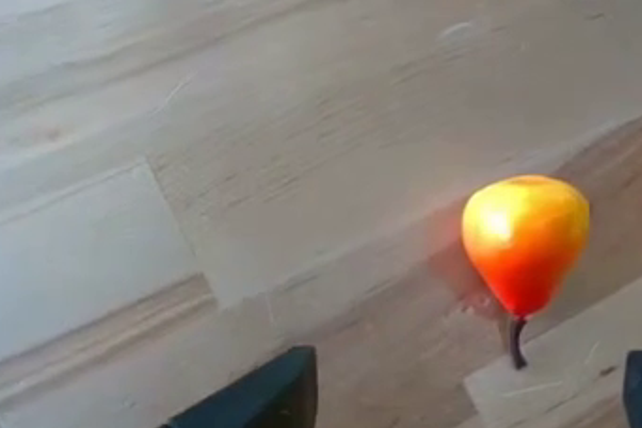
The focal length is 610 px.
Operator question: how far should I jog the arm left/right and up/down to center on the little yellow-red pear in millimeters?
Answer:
17 to the right, then 13 up
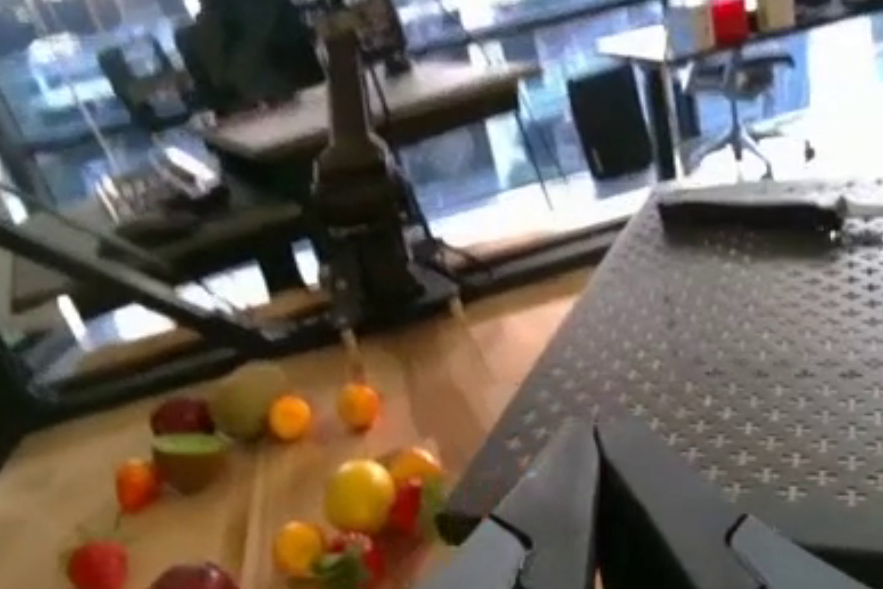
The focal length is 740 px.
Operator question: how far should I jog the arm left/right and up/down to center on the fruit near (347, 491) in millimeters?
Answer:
122 to the left, then 189 down
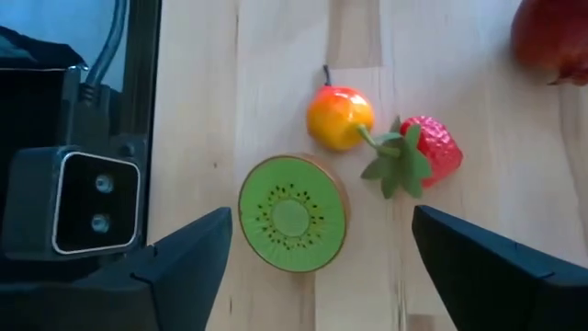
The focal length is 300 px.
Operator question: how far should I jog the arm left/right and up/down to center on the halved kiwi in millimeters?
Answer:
13 to the left, then 12 down
